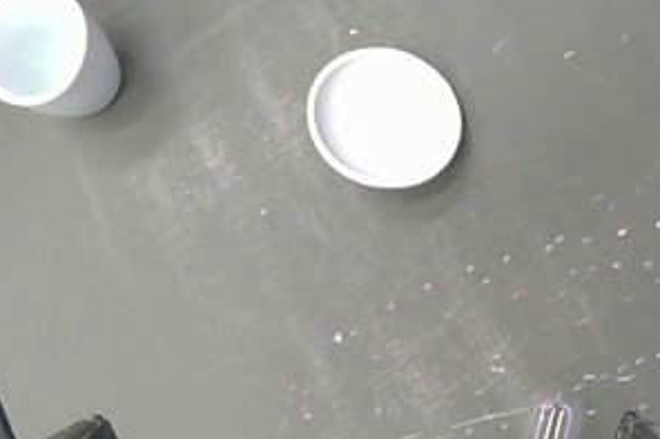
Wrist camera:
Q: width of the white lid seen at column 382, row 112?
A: Around 5.2 centimetres across.
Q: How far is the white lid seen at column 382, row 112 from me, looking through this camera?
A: Roughly 30.0 centimetres.
